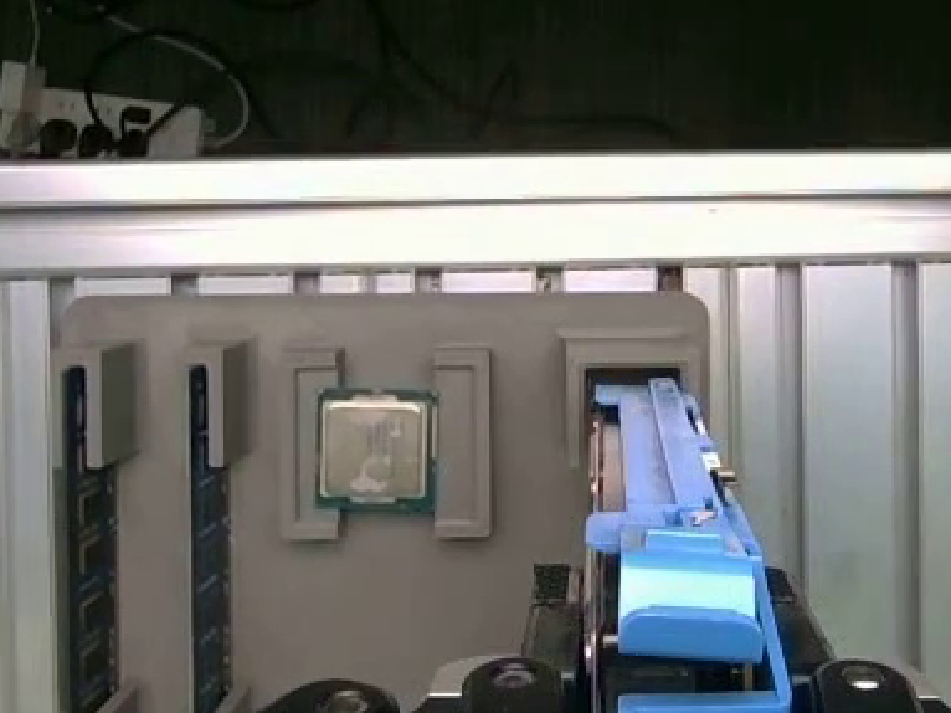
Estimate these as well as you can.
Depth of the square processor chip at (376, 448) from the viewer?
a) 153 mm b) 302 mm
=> b
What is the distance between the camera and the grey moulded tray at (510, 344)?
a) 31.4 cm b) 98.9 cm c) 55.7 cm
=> a
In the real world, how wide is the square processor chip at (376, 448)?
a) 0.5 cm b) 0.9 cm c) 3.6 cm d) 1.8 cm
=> c
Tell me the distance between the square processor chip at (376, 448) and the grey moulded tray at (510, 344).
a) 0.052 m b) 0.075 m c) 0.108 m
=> a
